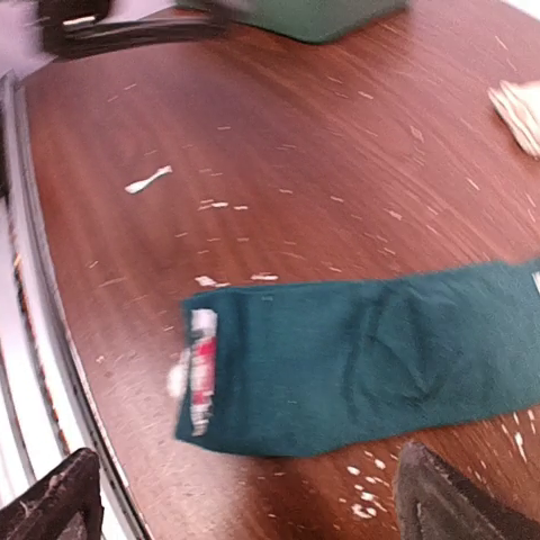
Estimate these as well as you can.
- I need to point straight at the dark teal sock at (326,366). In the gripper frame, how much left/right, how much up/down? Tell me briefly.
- Move 0.038 metres to the right and 0.026 metres down.
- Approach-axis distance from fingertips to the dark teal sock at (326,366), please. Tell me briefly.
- 0.080 metres forward.
